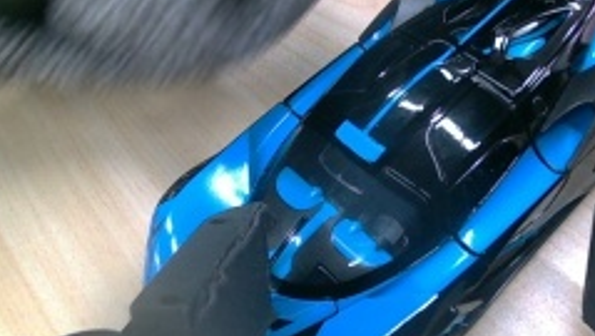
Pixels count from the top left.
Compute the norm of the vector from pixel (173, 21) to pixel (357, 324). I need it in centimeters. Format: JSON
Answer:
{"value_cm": 8.3}
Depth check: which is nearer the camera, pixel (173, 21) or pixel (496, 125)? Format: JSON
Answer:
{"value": "pixel (496, 125)"}
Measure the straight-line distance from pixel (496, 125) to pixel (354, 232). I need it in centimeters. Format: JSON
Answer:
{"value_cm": 2.9}
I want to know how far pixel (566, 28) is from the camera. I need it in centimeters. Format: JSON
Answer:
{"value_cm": 8.9}
